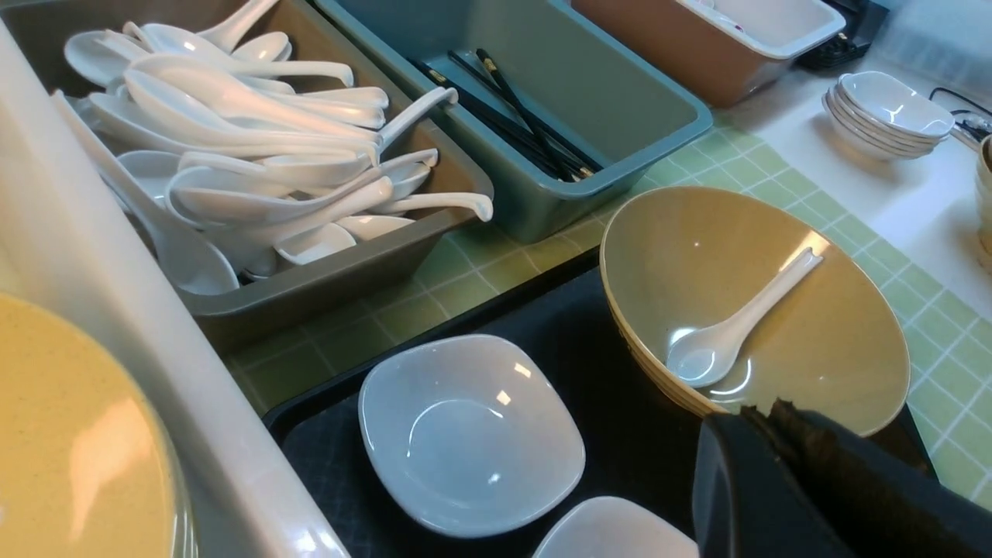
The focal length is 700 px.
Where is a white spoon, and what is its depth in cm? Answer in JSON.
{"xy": [704, 351], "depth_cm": 51.6}
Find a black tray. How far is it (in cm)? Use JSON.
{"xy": [638, 431], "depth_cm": 47.7}
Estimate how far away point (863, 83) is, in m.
0.842
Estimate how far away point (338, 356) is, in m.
0.465
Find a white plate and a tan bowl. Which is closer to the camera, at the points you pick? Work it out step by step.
White plate: at (470, 432), depth ≈ 44.1 cm
Tan bowl: at (700, 242), depth ≈ 53.9 cm
Comparison: 44.1 < 53.9
Answer: white plate
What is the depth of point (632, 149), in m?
0.674
